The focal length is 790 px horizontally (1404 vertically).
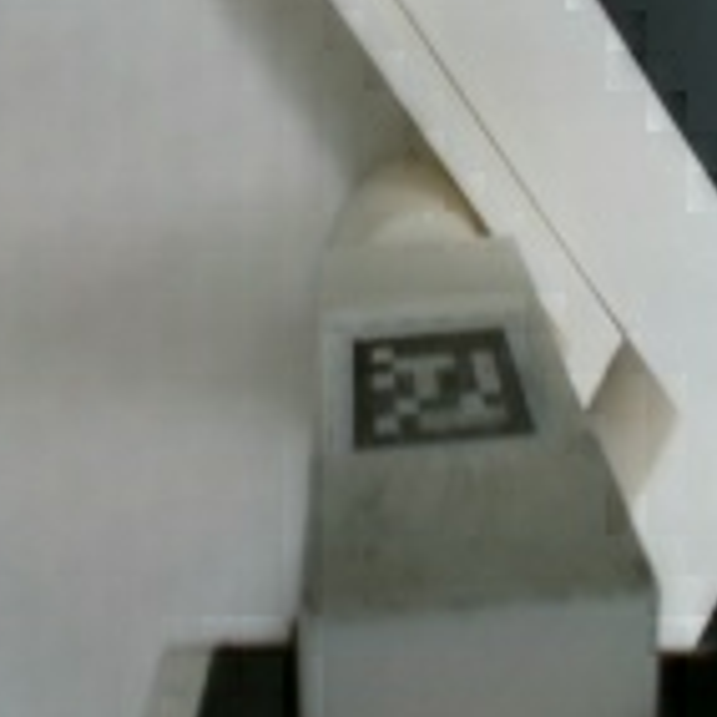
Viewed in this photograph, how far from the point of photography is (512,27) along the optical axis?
0.122m

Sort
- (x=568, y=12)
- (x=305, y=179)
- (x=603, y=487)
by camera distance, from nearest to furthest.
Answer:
(x=603, y=487), (x=568, y=12), (x=305, y=179)

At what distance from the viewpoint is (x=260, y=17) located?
5.80 inches

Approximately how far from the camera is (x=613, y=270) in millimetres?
130

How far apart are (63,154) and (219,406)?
0.129 feet

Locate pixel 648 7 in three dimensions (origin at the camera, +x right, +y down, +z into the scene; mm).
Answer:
(57, -38, 151)

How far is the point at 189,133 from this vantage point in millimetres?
151

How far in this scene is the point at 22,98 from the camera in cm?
14.9

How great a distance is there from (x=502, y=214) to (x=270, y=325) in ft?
0.169

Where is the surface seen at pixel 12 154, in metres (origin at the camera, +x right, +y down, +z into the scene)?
(-0.064, -0.021, 0.151)

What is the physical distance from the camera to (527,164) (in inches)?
4.96

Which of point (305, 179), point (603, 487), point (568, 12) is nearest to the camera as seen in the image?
point (603, 487)

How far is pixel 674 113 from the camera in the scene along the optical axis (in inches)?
6.09

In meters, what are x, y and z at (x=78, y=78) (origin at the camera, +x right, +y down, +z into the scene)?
(-0.051, -0.029, 0.149)

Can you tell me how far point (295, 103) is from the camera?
150mm

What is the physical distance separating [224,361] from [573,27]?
0.250 feet

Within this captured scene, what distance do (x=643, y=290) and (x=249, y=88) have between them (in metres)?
0.074

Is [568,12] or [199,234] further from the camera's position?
[199,234]

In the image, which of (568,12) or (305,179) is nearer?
(568,12)

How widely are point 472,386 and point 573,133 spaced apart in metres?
0.053

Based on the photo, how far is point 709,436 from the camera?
0.135 meters

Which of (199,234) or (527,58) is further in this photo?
(199,234)
